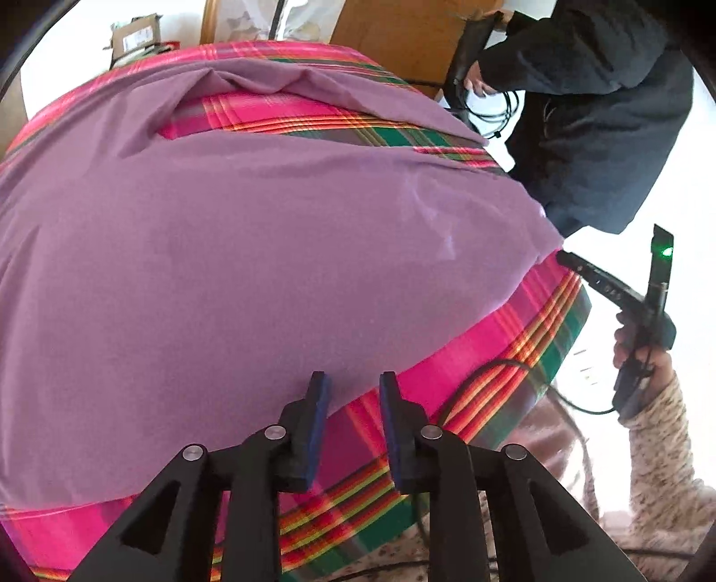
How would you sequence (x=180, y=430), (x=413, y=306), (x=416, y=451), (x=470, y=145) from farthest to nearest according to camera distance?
(x=470, y=145)
(x=413, y=306)
(x=180, y=430)
(x=416, y=451)

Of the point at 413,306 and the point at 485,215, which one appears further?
the point at 485,215

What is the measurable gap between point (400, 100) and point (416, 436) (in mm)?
439

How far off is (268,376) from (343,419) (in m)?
0.05

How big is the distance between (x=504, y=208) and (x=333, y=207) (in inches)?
8.90

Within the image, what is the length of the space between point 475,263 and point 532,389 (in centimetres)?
12.6

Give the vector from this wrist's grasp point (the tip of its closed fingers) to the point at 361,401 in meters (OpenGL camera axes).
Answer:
(0.003, -0.021, -0.027)

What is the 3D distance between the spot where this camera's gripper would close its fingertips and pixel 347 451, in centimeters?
5.0

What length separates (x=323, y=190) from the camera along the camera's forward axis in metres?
0.21

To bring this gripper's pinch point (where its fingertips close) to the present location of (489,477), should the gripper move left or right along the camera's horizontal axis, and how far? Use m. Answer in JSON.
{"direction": "right", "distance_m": 0.046}

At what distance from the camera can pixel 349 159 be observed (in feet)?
0.76

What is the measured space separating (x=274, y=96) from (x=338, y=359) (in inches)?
13.01

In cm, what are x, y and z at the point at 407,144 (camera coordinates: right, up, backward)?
(6.3, 20.0, -29.5)

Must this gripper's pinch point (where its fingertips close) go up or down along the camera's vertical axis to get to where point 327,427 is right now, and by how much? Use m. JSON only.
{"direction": "down", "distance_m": 0.034}

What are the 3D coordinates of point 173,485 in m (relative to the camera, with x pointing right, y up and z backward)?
(-0.059, -0.058, -0.061)

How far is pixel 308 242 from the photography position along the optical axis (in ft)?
0.60

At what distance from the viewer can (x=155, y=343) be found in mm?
125

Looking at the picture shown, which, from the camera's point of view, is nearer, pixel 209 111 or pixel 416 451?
pixel 416 451

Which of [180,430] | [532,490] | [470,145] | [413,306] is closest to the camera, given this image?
[532,490]

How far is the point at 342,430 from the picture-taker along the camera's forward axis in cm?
14.8

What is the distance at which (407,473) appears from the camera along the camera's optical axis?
77 mm

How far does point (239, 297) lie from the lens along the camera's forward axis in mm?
153

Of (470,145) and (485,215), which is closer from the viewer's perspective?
(485,215)

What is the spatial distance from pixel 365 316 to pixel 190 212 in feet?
0.47

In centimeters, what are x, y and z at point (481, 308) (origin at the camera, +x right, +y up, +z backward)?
(10.3, -0.1, -21.3)

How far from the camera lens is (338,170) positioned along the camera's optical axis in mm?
224

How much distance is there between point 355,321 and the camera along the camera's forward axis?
0.564ft
